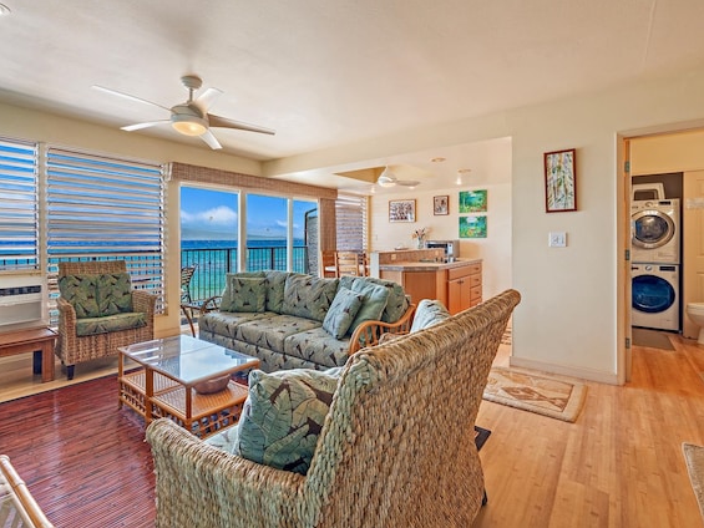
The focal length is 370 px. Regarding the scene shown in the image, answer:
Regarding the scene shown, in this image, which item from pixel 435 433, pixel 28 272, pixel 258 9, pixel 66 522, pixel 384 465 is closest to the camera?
pixel 384 465

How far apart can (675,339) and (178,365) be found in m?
5.09

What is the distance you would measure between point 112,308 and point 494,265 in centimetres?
546

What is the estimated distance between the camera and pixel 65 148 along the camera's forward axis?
12.2 feet

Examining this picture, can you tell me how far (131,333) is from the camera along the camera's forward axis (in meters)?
3.46

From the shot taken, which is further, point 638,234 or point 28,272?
point 638,234

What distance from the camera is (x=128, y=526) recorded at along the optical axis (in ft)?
5.00

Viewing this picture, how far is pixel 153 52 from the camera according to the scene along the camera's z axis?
2370mm

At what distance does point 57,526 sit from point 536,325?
3.39 metres

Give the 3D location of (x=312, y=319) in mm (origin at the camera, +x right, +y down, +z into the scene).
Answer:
(-364, 511, 3376)

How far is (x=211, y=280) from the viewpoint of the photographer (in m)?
5.77

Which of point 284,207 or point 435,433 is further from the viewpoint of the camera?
point 284,207

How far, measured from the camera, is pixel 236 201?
17.6ft

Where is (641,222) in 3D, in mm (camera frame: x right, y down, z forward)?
(3525, -508, 4408)

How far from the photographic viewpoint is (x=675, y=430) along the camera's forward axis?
7.15ft

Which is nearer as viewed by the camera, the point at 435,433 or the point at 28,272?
the point at 435,433

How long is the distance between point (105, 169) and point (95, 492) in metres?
3.47

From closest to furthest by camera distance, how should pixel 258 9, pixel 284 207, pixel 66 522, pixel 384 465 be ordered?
pixel 384 465, pixel 66 522, pixel 258 9, pixel 284 207

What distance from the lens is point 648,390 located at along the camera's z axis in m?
2.77

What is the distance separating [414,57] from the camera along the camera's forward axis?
7.87 feet

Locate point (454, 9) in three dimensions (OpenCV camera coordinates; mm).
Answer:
(534, -1327, 1899)

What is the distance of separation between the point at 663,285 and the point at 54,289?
6717mm

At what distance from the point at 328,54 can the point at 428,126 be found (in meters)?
1.72
